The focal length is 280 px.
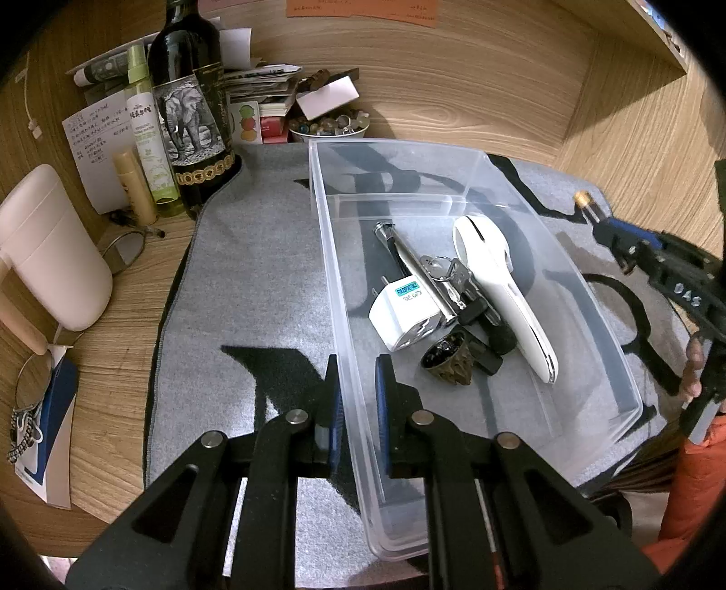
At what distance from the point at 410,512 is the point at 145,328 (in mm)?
239

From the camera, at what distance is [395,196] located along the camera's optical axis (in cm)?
25.4

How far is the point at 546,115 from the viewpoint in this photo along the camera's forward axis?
14.20 inches

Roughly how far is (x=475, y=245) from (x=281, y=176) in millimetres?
221

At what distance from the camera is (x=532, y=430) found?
0.150 meters

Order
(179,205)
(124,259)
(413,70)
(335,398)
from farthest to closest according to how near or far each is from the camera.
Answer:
(413,70) → (179,205) → (124,259) → (335,398)

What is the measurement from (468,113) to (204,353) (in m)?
0.492

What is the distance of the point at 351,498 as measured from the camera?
12.3 centimetres

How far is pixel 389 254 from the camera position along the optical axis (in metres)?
0.232

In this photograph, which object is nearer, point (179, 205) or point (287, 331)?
point (287, 331)

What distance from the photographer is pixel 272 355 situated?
0.171 m

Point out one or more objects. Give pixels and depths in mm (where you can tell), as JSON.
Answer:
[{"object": "white plug adapter", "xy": [403, 315], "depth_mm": 153}, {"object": "dark bottle", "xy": [190, 105], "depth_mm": 160}, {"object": "clear plastic bin", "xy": [563, 253]}]

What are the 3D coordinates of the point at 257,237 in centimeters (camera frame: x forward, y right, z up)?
(23.4, -9.4, 5.0)

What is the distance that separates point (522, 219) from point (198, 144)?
28.5 centimetres

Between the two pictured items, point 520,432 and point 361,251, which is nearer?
point 520,432

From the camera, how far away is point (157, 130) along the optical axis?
18.5 centimetres

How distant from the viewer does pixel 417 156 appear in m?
0.221

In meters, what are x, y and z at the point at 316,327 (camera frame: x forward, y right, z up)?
(0.186, -0.032, -0.023)
